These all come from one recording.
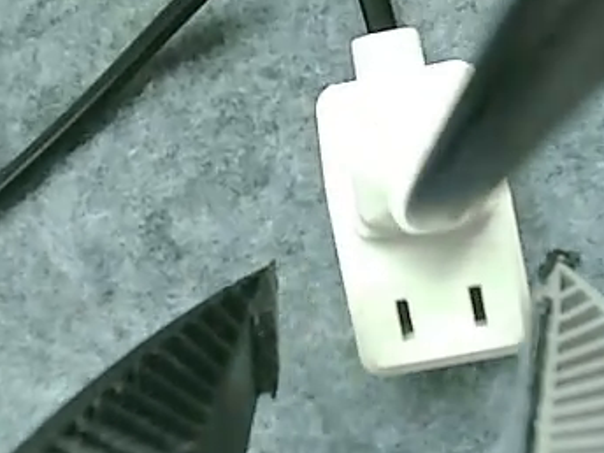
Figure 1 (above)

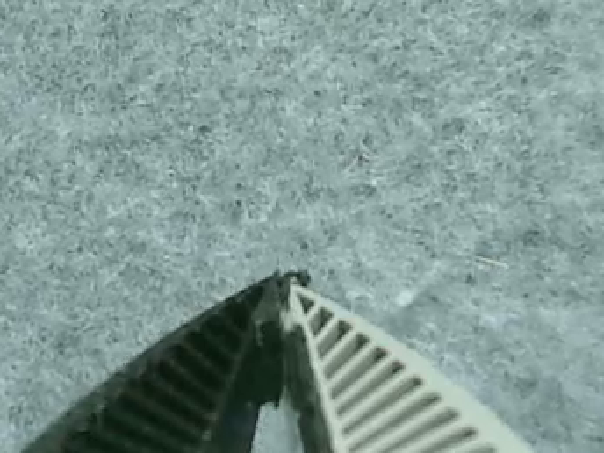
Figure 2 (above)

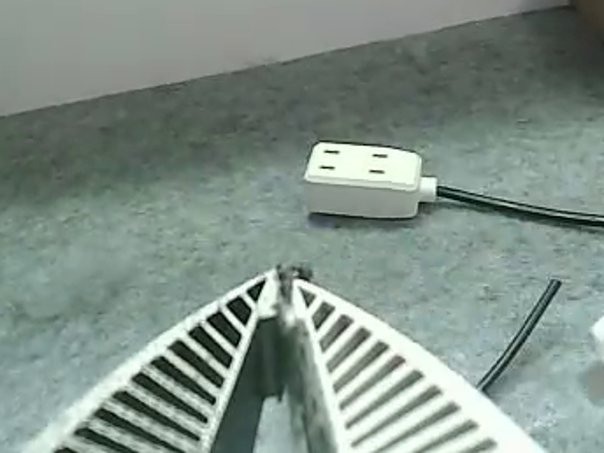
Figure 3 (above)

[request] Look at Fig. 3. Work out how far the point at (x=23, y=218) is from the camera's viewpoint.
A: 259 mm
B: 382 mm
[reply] B
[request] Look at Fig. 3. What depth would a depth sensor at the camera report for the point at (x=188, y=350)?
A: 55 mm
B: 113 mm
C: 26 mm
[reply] B
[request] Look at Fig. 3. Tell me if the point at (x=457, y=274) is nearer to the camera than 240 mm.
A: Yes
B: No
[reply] B
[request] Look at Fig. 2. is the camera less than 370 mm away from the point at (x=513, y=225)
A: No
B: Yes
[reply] B
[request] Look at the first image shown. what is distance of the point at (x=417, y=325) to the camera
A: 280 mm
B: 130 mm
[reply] B
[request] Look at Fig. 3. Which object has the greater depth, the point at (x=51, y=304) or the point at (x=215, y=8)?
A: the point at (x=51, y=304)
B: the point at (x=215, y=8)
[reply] B
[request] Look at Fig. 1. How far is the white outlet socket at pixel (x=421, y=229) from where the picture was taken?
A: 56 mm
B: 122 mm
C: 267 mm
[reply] B
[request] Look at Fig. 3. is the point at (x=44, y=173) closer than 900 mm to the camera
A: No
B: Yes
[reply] B
